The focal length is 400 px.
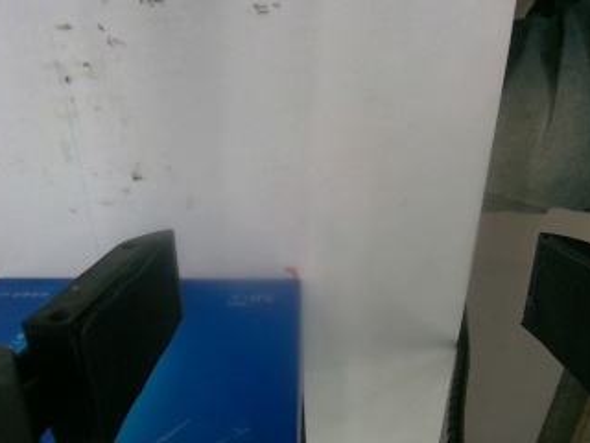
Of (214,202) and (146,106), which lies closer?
(146,106)

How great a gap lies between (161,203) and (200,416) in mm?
158

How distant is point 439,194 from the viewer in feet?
0.971

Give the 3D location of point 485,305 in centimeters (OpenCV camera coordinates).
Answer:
(54.1, 23.8, 110.8)

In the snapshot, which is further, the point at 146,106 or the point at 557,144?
the point at 557,144

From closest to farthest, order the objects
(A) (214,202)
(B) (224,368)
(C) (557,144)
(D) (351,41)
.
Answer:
(B) (224,368) < (D) (351,41) < (A) (214,202) < (C) (557,144)

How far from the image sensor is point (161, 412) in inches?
8.05

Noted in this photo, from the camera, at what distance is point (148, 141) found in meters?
0.286

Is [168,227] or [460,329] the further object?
[460,329]

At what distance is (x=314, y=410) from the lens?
1.244 feet

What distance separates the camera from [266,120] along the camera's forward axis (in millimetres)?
278

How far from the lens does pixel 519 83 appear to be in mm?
386

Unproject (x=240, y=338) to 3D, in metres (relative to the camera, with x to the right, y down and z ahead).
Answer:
(-0.034, 0.074, 0.255)

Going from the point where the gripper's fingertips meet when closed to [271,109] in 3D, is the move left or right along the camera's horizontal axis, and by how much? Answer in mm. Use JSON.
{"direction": "left", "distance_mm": 30}

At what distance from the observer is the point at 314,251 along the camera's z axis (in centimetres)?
31.6

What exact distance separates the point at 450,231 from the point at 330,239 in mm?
93

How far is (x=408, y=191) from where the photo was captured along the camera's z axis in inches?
11.62

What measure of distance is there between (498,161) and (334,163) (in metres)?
0.204

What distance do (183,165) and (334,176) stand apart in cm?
10.9

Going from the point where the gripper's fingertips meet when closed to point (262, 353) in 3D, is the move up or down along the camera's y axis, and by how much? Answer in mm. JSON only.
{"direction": "down", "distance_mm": 72}

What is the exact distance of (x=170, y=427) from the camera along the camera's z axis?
197mm

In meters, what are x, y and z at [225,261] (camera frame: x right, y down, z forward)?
(-0.054, 0.031, 0.320)

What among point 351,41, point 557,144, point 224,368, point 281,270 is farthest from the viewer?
point 557,144

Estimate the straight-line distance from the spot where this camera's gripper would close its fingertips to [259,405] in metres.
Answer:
0.132

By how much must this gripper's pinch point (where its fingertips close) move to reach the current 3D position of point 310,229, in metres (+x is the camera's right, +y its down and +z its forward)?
(-0.002, -0.001, 0.195)

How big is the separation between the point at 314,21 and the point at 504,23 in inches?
4.85

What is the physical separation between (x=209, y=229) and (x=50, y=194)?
11.8 cm
